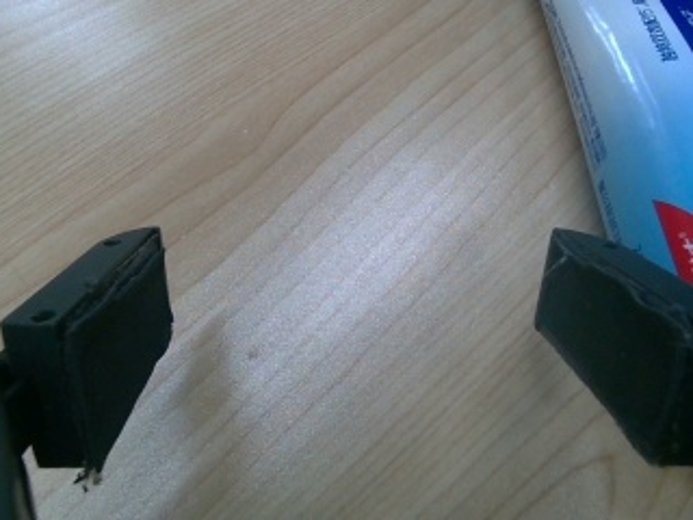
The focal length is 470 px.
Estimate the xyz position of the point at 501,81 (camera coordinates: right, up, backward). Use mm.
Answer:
(52, 60, -159)

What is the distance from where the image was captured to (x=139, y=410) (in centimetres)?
11.2

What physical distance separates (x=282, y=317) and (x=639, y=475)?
92 millimetres

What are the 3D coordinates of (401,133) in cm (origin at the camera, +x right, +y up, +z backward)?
(1.7, 4.0, -14.9)

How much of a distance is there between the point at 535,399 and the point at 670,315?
5.6cm

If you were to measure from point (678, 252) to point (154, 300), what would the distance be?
0.111 meters

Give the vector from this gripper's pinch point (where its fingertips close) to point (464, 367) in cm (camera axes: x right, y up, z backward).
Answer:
(2.5, -2.1, -0.7)

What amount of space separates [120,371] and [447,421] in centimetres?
7.6

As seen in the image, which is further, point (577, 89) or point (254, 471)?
point (577, 89)

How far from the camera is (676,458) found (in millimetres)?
71

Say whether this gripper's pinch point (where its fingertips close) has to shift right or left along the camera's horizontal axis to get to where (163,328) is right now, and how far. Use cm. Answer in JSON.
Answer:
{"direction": "left", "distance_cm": 4.2}

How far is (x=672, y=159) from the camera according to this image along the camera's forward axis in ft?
0.369

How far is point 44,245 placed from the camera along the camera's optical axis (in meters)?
0.128

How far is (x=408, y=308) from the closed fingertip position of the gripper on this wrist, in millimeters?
18

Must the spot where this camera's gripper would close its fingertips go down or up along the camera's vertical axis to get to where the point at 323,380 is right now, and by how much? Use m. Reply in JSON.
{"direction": "down", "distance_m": 0.024}

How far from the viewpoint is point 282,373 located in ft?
0.385

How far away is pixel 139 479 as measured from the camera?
10.6cm

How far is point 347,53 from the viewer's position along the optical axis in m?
0.162

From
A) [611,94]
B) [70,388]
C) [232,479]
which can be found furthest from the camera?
[611,94]

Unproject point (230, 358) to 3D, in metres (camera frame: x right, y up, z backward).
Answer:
(-0.030, -0.025, -0.118)

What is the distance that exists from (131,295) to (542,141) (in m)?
0.129

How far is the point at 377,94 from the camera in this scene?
0.155m

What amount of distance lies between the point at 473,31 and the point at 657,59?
64 millimetres

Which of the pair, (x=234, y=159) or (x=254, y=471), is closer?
(x=254, y=471)

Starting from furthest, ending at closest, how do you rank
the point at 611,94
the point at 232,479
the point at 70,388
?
the point at 611,94 > the point at 232,479 > the point at 70,388

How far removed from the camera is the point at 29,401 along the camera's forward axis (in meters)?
0.065

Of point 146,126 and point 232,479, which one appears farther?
point 146,126
